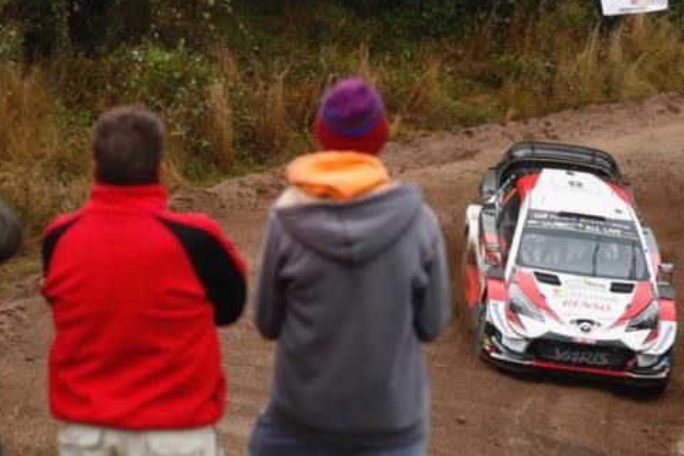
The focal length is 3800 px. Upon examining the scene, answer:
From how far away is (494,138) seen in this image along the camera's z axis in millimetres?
45747

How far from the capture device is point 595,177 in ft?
123

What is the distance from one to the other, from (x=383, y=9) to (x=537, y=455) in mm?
19782

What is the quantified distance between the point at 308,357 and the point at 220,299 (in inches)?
13.6

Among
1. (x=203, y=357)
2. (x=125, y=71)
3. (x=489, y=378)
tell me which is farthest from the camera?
(x=125, y=71)

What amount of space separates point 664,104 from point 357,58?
189 inches

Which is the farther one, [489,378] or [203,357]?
[489,378]

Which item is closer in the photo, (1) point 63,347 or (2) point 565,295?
(1) point 63,347

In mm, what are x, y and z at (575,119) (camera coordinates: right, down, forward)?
(2918, -1353, 47490)

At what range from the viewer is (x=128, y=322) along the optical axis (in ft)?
38.8

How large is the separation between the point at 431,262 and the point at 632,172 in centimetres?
3192

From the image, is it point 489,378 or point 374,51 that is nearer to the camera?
point 489,378

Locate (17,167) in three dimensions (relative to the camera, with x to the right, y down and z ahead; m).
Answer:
(-3.15, -0.58, 36.97)

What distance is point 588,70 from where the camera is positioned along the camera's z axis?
48681 mm

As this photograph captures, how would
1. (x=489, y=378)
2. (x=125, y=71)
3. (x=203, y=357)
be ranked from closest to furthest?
1. (x=203, y=357)
2. (x=489, y=378)
3. (x=125, y=71)

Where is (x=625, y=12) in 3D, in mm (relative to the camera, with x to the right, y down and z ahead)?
(3781, -2883, 50777)

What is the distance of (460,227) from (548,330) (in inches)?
243

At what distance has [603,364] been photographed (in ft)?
110

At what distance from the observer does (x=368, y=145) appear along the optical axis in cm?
1261

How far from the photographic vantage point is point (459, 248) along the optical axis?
38.4 m

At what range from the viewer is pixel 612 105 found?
159 ft

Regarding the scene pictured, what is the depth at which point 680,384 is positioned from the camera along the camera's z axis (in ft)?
115

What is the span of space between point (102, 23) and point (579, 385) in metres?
13.0
